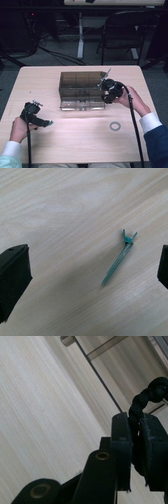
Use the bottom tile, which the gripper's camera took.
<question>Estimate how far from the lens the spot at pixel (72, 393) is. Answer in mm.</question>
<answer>217 millimetres</answer>
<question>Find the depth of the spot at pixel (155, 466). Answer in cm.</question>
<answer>7.2 centimetres</answer>
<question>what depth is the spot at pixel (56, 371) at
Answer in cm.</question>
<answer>21.9 centimetres</answer>
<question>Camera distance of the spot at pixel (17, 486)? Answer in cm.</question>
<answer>23.2 centimetres</answer>
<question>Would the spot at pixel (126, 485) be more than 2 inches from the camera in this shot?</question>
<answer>Yes</answer>
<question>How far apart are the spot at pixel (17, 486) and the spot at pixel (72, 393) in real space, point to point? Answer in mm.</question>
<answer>129 millimetres</answer>
